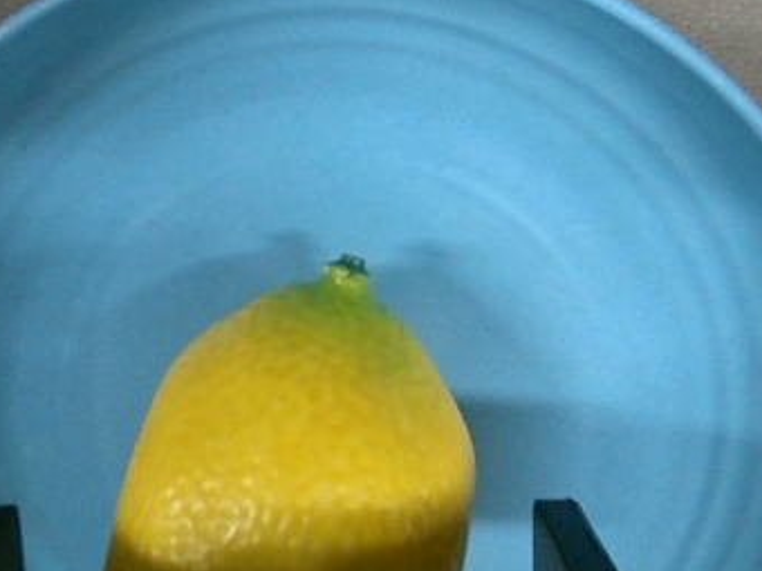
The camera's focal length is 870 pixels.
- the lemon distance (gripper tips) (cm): 4
